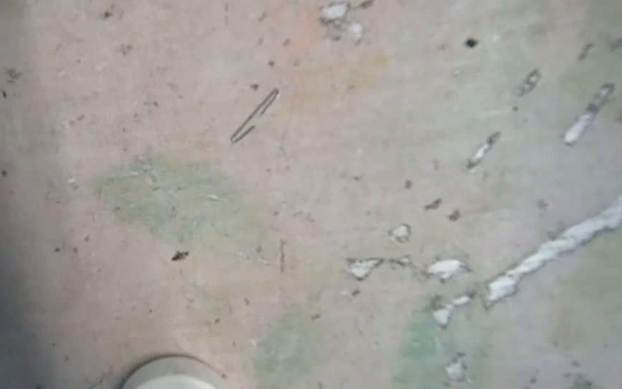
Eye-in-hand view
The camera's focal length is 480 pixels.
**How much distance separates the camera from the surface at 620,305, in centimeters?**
11.9 cm

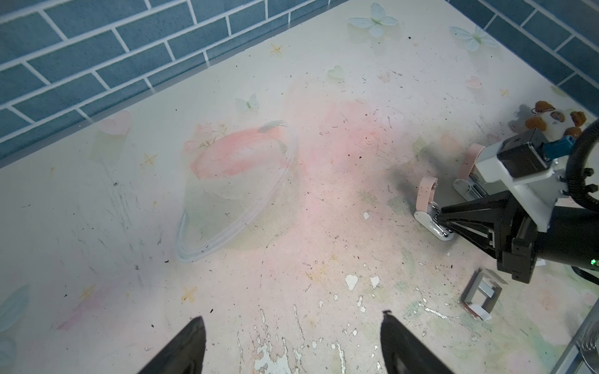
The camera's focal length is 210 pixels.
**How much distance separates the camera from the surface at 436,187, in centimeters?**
36.4 cm

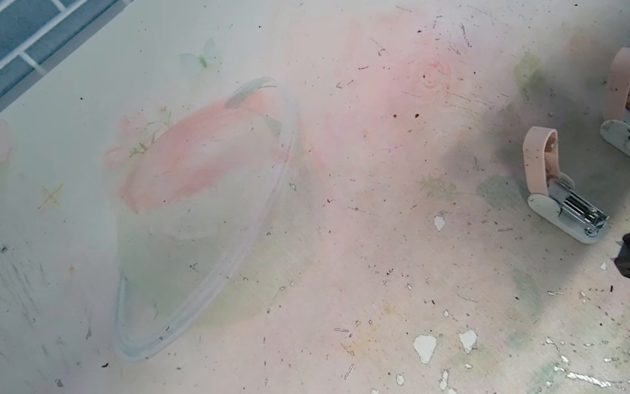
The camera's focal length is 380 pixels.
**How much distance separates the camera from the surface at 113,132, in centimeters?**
39.8 cm

